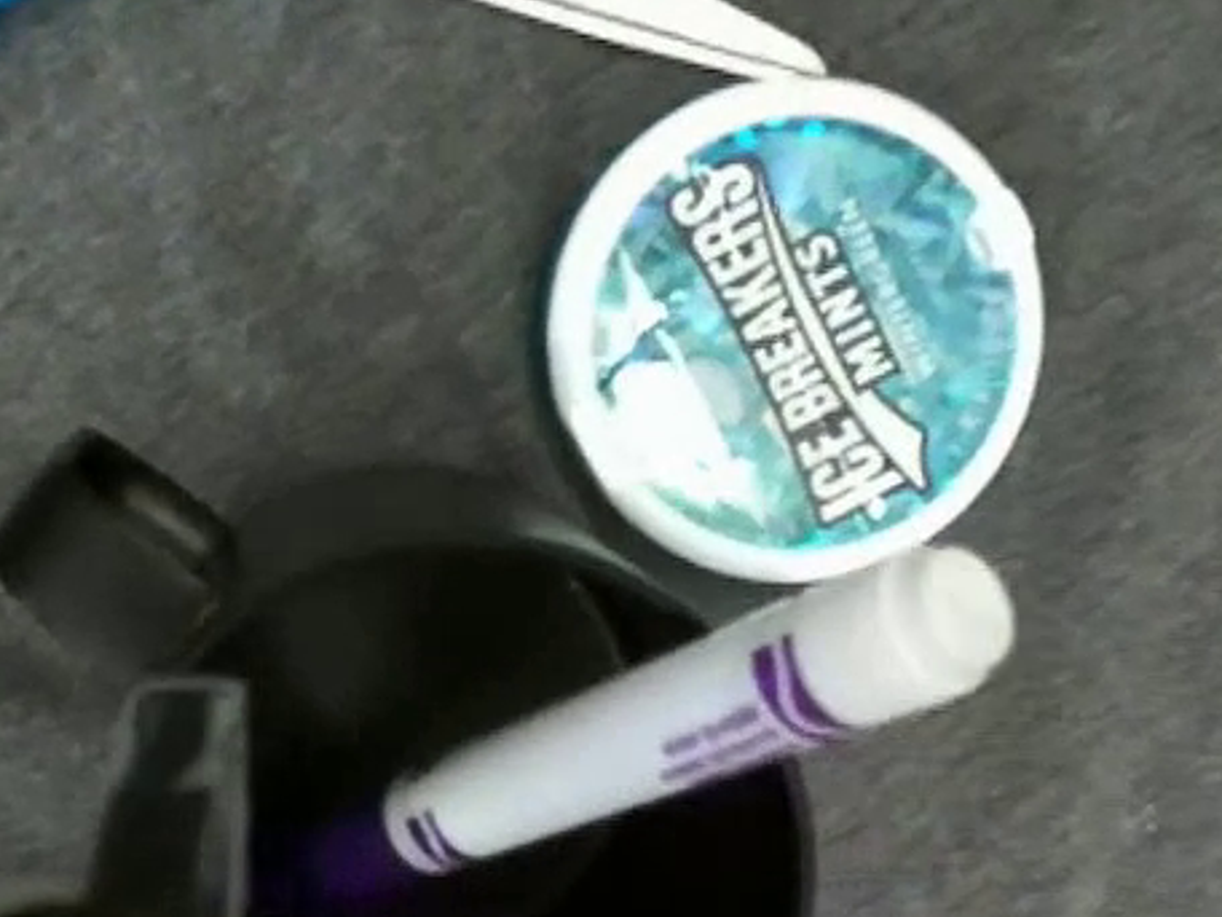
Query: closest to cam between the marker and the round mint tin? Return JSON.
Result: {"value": "marker"}
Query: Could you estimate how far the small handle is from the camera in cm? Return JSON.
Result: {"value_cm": 23.6}
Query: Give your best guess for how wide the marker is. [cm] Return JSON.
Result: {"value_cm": 1.4}
